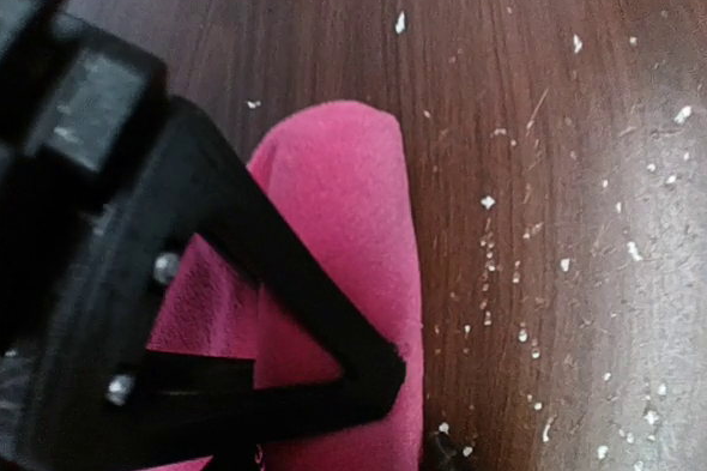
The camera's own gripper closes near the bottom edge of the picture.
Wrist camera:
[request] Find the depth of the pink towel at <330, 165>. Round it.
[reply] Approx. 4 inches.
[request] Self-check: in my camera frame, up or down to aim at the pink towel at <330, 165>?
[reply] Up.
